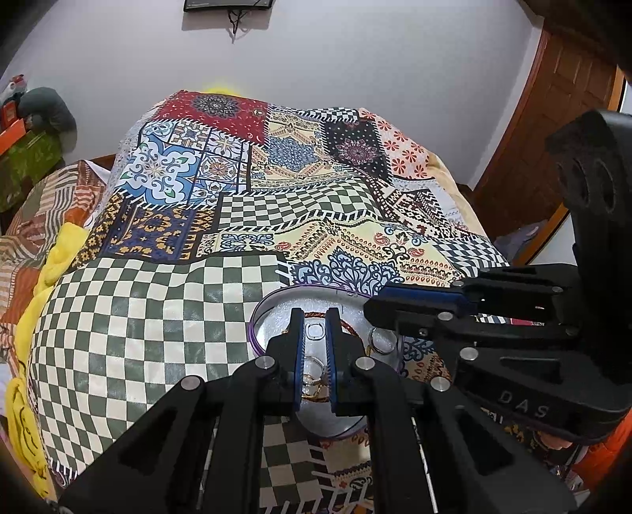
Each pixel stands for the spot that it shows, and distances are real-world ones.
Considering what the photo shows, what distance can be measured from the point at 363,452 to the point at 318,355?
76mm

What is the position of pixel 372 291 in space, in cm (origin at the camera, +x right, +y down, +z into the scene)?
(4.8, 3.2, 20.5)

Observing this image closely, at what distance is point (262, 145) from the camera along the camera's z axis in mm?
441

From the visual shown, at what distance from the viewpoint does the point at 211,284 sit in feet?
0.551

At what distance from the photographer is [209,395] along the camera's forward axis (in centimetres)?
6.2

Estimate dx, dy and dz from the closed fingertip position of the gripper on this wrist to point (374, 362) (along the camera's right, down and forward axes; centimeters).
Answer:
(2.1, 0.3, -5.2)

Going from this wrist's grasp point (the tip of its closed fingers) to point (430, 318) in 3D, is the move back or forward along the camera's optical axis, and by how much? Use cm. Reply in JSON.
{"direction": "back", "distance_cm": 2.8}

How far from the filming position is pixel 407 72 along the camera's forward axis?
1049mm

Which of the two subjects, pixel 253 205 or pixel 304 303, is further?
pixel 253 205

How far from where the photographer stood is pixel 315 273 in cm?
19.8

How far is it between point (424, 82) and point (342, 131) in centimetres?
111.0

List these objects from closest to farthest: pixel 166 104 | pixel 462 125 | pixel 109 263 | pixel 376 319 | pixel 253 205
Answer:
1. pixel 376 319
2. pixel 109 263
3. pixel 253 205
4. pixel 166 104
5. pixel 462 125

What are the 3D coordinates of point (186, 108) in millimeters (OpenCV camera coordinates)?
(-267, -300, 380)

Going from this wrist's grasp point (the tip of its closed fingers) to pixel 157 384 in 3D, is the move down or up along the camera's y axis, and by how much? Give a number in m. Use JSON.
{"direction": "down", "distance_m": 0.049}

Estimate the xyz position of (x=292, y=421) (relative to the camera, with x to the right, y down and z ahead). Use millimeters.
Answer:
(-16, 108, 130)

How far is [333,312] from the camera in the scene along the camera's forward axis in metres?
0.118

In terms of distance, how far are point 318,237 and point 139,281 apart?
162 mm

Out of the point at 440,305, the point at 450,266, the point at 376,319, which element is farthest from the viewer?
the point at 450,266

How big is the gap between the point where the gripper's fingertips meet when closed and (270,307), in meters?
0.035

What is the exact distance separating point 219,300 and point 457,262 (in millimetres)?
241

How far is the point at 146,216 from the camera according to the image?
0.242 meters

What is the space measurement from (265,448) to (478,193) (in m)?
2.280

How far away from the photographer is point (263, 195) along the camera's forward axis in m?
0.331

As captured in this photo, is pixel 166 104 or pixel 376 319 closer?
pixel 376 319

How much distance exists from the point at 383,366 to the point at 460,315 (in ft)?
0.151

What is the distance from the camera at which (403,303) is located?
11.4 cm

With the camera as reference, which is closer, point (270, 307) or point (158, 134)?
point (270, 307)
